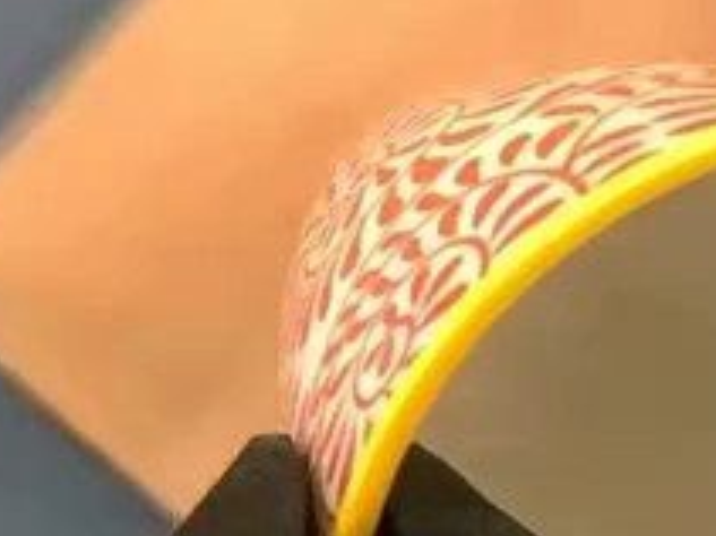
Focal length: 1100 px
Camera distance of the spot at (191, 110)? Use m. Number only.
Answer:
0.230
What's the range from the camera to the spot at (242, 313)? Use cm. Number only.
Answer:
23.8
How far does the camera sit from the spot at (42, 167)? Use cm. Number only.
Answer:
22.5
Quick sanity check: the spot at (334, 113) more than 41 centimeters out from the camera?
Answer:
No
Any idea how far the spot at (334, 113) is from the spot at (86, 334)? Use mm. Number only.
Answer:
71
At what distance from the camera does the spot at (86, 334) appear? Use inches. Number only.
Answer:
9.1
